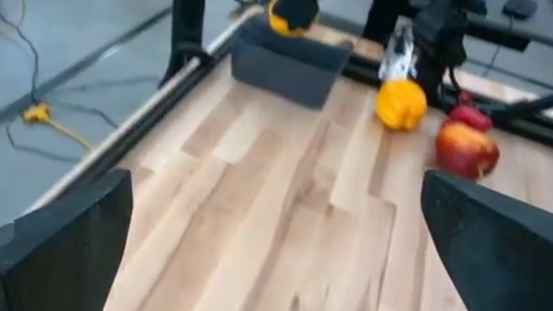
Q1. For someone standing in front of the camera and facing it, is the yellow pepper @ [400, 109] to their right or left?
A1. Left

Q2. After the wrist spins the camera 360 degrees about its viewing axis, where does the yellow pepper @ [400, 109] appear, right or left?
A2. Right

